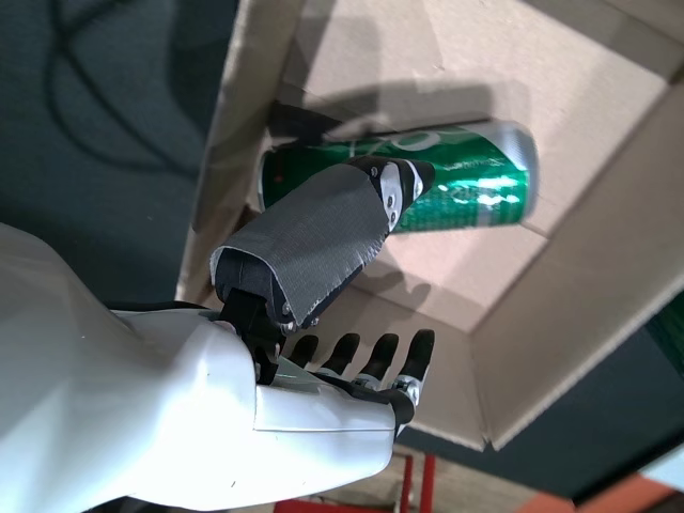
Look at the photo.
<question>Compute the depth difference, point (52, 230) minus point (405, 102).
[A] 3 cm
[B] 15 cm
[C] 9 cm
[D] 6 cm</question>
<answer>D</answer>
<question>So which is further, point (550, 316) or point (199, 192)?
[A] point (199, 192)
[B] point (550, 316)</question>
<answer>B</answer>
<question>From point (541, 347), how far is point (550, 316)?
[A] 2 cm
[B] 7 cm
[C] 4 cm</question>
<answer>A</answer>
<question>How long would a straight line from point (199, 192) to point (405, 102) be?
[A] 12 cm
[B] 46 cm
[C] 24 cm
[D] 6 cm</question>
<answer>A</answer>
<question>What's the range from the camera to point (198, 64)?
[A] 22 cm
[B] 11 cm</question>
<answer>A</answer>
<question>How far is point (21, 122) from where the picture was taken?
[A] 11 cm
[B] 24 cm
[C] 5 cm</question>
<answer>B</answer>
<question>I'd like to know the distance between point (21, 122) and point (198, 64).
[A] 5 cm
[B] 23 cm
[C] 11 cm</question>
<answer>C</answer>
